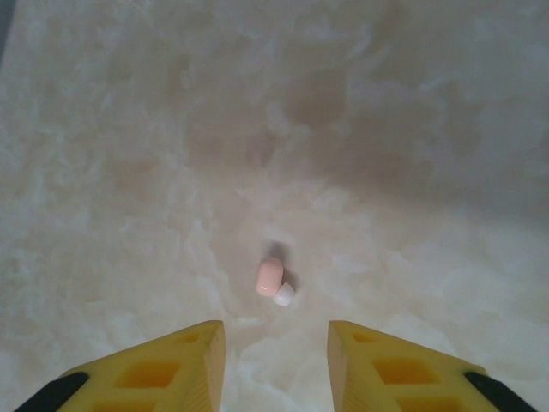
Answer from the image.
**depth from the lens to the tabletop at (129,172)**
about 252 millimetres

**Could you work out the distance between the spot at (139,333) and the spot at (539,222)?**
about 239 millimetres

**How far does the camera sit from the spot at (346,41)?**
about 192 millimetres

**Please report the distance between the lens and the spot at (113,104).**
about 269 millimetres

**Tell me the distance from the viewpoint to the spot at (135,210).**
about 245 millimetres

